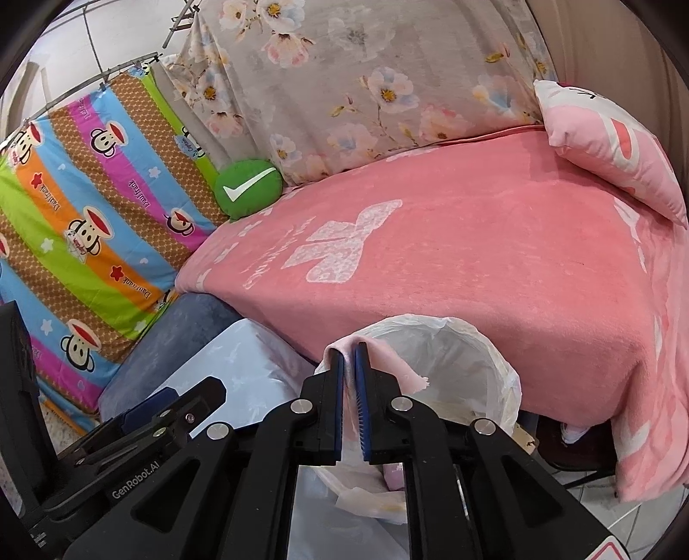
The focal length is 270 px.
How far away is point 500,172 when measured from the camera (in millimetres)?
465

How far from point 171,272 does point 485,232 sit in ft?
4.00

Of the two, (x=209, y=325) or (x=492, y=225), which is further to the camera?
(x=209, y=325)

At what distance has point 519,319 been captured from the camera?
0.830 feet

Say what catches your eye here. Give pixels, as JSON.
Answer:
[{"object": "pink cloth", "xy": [392, 366]}]

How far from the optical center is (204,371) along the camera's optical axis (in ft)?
1.67

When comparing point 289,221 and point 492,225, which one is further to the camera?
point 289,221

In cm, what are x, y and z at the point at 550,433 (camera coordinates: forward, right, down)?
(33.1, 38.0, 26.7)

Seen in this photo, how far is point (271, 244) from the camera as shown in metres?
0.75

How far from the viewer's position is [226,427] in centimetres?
6.6

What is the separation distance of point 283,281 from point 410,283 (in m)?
0.27

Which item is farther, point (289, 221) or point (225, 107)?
point (225, 107)

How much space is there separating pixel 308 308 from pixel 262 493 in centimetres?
43.0

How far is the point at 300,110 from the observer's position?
0.85m

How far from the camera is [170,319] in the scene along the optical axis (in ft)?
2.94

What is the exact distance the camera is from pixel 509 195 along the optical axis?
0.40 metres

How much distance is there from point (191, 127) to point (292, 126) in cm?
57.5

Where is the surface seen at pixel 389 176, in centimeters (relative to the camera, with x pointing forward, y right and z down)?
(72.1, 12.4, -33.0)
